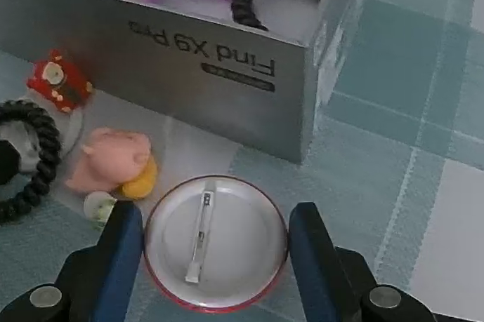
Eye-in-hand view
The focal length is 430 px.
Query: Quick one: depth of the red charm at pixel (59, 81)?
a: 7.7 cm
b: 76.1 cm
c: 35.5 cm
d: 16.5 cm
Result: d
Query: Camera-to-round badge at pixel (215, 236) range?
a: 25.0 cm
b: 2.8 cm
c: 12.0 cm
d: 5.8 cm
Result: c
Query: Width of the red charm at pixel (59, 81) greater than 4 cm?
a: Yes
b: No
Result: b
